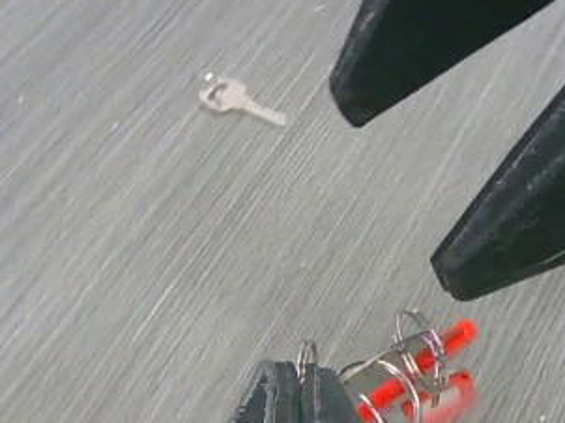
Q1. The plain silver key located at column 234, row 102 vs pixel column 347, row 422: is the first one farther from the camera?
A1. yes

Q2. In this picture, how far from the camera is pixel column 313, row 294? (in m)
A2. Its depth is about 0.335 m.

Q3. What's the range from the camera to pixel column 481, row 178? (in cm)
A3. Somewhere near 36.6 cm.

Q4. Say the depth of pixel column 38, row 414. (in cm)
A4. 31.3 cm, roughly.

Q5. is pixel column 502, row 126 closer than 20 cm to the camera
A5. no

